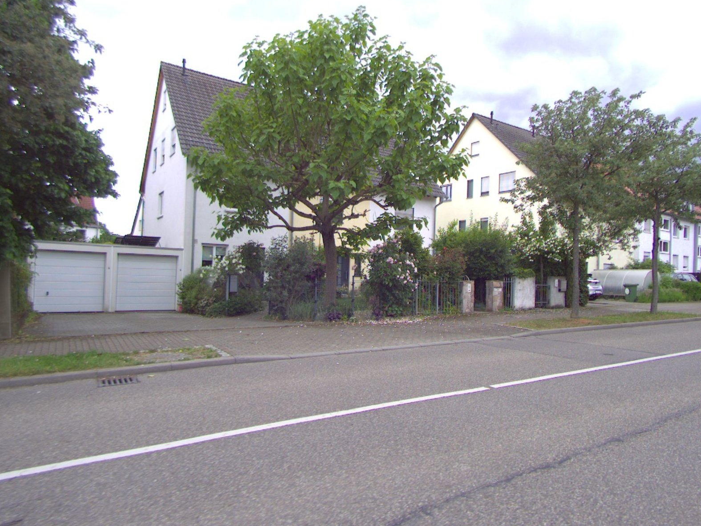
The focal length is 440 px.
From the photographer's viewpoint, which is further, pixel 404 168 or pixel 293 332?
pixel 404 168

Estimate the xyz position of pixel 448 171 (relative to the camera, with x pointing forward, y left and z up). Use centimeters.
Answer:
(1341, -292, 265)

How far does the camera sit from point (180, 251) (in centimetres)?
1825

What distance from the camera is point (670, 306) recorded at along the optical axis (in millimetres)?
18776

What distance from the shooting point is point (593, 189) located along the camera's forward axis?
42.7ft

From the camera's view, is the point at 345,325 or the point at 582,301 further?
the point at 582,301

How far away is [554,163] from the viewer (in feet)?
45.2

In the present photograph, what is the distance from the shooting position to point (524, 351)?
8137mm

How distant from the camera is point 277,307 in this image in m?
13.2

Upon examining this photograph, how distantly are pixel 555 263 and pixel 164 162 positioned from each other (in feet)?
60.9

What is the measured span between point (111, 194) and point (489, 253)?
41.4ft

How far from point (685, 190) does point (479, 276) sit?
7.69 m

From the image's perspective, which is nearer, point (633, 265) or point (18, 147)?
point (18, 147)

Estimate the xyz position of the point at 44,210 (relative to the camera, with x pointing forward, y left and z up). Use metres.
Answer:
(8.77, 6.39, 1.04)

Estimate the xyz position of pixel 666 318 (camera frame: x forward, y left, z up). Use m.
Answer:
(14.87, -10.21, -1.74)

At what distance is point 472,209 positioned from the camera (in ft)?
103

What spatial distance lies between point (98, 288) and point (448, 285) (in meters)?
13.3

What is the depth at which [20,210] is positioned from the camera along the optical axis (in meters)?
10.7

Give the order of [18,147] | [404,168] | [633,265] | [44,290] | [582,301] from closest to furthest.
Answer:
[18,147] < [404,168] < [44,290] < [582,301] < [633,265]

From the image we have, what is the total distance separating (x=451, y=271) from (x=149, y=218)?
18211mm

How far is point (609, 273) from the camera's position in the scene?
25261mm

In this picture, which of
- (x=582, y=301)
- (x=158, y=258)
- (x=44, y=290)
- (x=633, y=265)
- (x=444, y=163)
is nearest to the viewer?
(x=444, y=163)

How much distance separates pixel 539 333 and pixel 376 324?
3860mm
